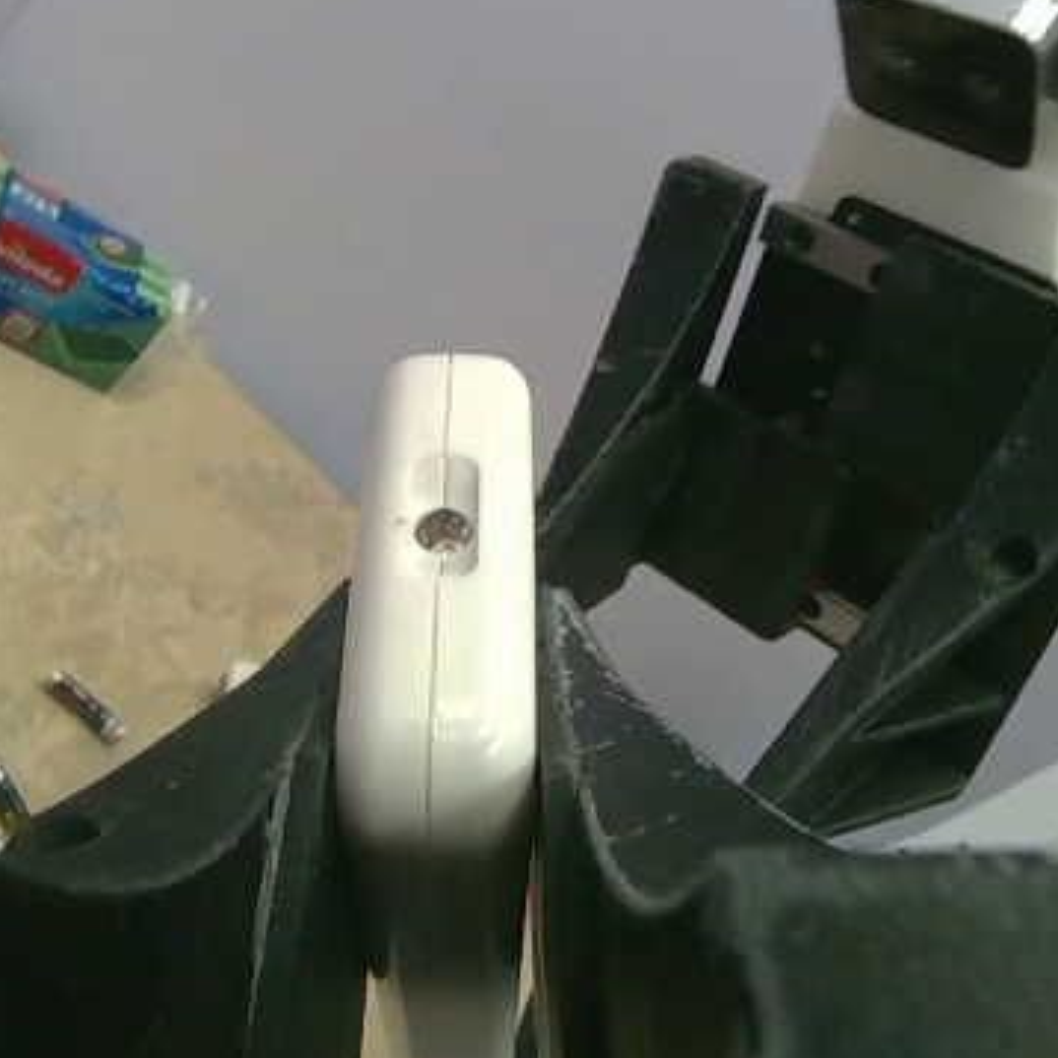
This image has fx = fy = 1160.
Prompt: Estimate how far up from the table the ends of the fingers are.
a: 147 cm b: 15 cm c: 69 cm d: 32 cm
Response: d

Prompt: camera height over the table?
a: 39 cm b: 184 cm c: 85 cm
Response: a

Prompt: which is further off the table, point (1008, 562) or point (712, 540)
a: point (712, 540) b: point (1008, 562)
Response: b

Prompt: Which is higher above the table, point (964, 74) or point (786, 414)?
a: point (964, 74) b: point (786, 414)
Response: a

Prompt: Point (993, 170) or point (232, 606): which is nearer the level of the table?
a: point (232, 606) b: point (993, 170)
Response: a

